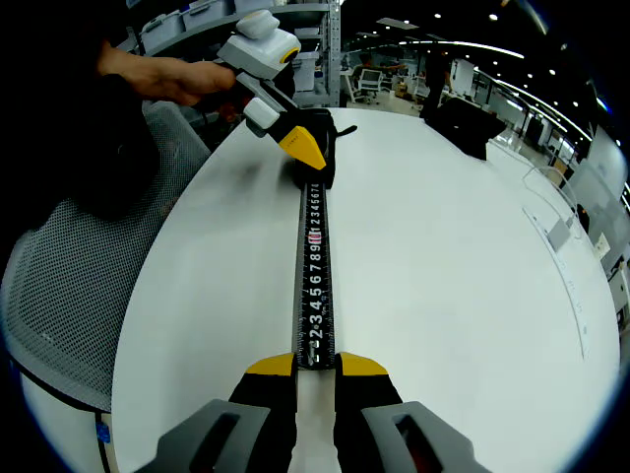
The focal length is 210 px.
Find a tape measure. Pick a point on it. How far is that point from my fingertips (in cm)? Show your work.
Where the fingertips would meet: at (323, 345), depth: about 12.5 cm
Tape measure: at (313, 281), depth: about 14.3 cm
Ahead = object depth - fingertip depth = 14.3 - 12.5 = 1.8 cm
Right of the fingertips: about -0.7 cm
Down from the fingertips: about -4.0 cm
Distance = sqrt(ahead^2 + right^2 + down^2) = sqrt(1.8^2 + (-0.7)^2 + (-4.0)^2) = 4.4 cm
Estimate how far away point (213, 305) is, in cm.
14.9
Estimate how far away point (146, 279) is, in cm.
16.1
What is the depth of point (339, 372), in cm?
8.4
